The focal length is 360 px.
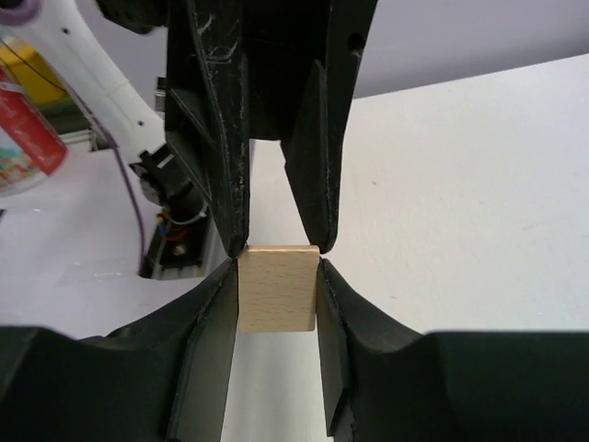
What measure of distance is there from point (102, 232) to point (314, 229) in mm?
595

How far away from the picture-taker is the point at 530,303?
1.285 feet

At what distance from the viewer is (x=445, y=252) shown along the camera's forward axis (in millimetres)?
456

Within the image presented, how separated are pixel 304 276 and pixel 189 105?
8.4cm

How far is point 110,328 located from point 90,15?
1.819 ft

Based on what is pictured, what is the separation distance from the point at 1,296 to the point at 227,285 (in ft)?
2.155

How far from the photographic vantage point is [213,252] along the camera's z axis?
0.539 meters

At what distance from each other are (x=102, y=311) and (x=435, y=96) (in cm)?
67.6

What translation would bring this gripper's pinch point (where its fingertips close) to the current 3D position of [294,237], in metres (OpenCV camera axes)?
(0.007, -0.001, 0.377)

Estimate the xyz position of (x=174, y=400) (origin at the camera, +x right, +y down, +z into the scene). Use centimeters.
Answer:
(-2.3, 3.3, 6.7)

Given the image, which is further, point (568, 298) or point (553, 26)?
point (553, 26)

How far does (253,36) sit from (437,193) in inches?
17.03

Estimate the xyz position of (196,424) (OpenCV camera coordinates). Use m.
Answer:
(-0.023, 0.046, 0.082)

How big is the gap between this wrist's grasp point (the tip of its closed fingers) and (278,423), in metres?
0.289

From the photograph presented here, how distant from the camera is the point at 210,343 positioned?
93mm

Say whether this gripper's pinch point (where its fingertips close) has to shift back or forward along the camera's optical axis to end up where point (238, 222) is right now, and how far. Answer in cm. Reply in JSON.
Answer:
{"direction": "back", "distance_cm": 2.5}

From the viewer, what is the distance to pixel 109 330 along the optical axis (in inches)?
19.30

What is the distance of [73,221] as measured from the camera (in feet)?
2.194

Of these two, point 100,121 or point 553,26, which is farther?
point 553,26

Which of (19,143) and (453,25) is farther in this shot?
(19,143)

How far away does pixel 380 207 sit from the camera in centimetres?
52.8

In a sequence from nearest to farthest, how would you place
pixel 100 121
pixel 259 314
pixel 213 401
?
pixel 213 401 < pixel 259 314 < pixel 100 121

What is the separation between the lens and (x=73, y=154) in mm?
837

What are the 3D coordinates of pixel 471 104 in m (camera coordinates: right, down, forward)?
(0.315, -0.217, 0.636)

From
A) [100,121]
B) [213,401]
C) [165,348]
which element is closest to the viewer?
[165,348]

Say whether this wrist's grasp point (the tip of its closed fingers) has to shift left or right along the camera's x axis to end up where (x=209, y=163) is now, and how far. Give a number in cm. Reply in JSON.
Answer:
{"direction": "left", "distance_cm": 2.8}

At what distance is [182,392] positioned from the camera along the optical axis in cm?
7.1
